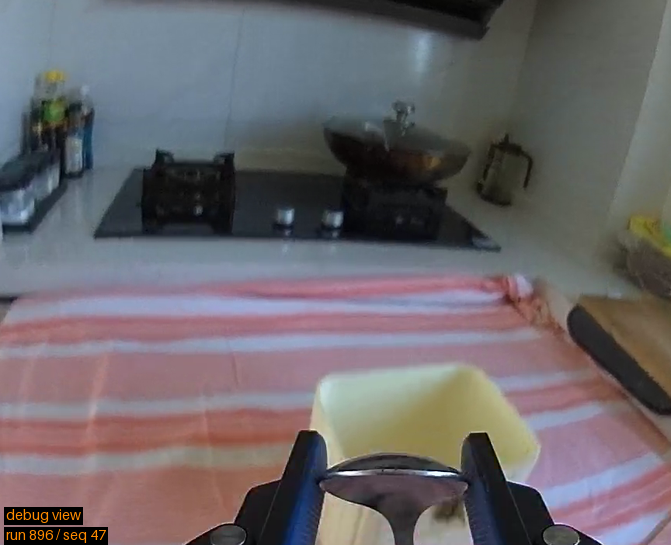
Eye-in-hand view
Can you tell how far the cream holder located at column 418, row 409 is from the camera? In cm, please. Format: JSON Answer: {"answer_cm": 41.2}
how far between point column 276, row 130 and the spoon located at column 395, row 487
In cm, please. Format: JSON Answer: {"answer_cm": 117.1}
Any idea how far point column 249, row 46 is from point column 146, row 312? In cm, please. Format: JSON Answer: {"answer_cm": 75.5}
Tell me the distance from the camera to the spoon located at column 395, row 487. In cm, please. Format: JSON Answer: {"answer_cm": 11.2}
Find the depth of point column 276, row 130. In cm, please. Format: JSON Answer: {"answer_cm": 119.2}
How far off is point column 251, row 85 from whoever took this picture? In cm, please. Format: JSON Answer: {"answer_cm": 112.4}
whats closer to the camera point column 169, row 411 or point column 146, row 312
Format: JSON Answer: {"answer": "point column 169, row 411"}
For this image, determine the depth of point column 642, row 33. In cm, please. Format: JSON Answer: {"answer_cm": 79.5}
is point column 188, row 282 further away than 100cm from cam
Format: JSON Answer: {"answer": false}
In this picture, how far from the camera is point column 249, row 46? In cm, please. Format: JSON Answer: {"answer_cm": 107.6}
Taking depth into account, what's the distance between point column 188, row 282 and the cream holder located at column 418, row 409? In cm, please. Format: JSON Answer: {"answer_cm": 40.6}
